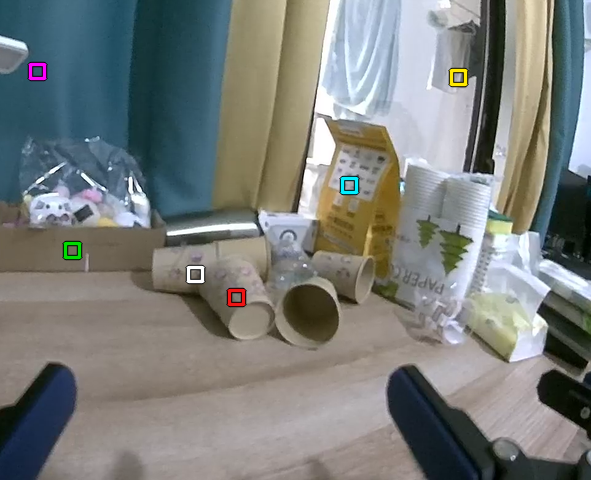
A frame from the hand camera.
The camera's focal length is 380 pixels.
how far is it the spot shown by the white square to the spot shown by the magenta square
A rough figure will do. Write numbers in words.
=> Thirty-seven centimetres
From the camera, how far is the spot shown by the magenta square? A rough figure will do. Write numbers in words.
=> Forty centimetres
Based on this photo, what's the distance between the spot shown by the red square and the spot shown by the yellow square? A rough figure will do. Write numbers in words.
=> One hundred ninety-eight centimetres
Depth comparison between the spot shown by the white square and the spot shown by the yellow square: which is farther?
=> The spot shown by the yellow square
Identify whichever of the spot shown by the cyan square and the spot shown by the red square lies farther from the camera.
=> The spot shown by the cyan square
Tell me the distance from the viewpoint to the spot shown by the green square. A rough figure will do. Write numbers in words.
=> Forty-three centimetres
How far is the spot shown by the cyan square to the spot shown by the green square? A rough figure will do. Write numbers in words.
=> Forty-five centimetres
